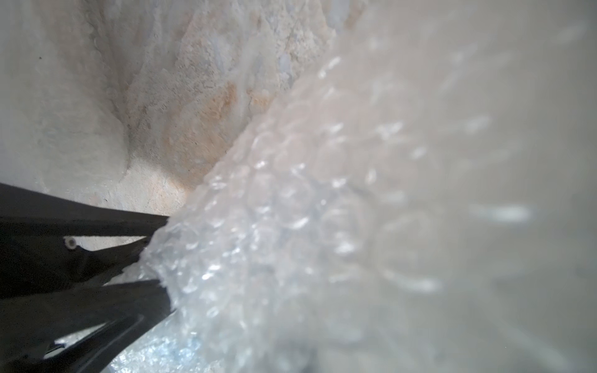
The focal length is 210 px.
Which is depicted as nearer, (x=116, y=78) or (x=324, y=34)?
(x=324, y=34)

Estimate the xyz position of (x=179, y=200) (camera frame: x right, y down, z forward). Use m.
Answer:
(-0.093, 0.004, 0.176)

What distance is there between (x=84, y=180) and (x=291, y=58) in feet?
0.702

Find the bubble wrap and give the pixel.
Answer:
(323, 210)

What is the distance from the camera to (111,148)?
188mm

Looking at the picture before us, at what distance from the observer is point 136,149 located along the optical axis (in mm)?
201

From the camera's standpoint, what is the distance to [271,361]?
0.063m

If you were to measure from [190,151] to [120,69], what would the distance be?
116mm

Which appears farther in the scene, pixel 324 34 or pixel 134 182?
pixel 134 182

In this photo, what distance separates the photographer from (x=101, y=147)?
183 mm

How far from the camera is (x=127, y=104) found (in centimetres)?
19.6

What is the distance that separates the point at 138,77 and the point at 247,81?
0.125 m

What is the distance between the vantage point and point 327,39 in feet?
0.303

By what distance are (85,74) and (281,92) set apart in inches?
7.39

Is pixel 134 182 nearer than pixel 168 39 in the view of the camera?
No

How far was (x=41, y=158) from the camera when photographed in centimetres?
16.7

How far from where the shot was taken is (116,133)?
189mm

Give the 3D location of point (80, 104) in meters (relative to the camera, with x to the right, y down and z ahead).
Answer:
(-0.171, -0.069, 0.170)
